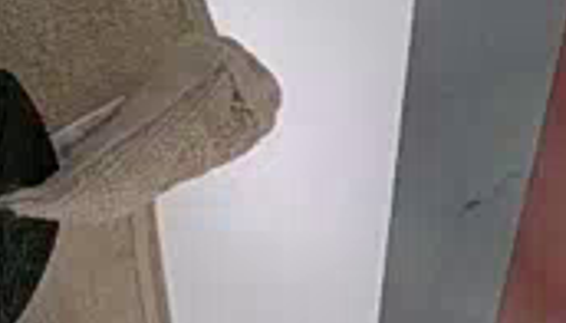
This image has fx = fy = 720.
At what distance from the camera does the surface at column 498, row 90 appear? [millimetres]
1990 mm from the camera.
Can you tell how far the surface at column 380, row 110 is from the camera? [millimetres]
Somewhere near 457 mm.
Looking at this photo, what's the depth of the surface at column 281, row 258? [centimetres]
It's about 46.0 cm away.
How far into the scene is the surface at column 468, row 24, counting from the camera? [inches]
Its depth is about 70.2 in.
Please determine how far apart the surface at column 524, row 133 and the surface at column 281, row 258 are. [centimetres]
188.6 cm or so.
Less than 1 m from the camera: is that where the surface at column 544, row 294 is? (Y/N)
N
